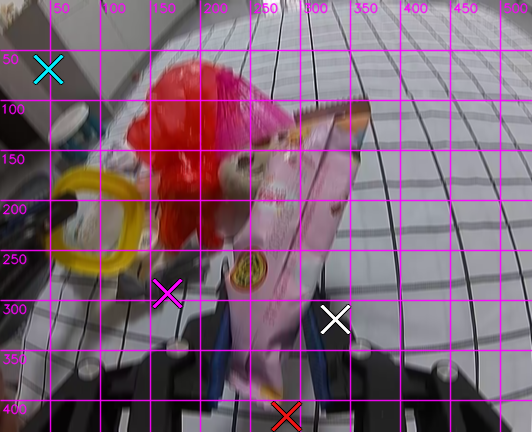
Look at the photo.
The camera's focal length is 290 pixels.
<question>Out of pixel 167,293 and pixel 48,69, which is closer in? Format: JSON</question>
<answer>{"estimate": "pixel 167,293"}</answer>
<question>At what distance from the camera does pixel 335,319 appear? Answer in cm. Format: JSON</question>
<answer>{"estimate_cm": 9}</answer>
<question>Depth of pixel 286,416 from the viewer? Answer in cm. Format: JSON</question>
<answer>{"estimate_cm": 14}</answer>
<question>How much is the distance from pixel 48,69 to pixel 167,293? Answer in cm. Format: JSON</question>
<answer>{"estimate_cm": 161}</answer>
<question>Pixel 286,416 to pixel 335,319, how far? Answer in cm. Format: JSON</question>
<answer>{"estimate_cm": 9}</answer>
